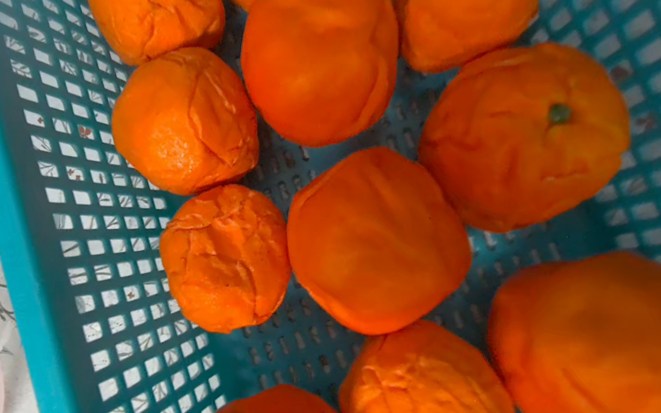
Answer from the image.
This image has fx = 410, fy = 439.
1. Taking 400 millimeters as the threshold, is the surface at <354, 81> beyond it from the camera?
no
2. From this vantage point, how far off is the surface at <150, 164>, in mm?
176 millimeters from the camera.
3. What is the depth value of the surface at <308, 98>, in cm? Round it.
Looks like 18 centimeters.
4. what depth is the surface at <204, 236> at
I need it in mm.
Roughly 175 millimeters from the viewpoint.
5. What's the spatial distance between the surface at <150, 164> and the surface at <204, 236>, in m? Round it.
It comes to 0.04 meters.
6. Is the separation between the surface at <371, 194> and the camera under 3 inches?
no
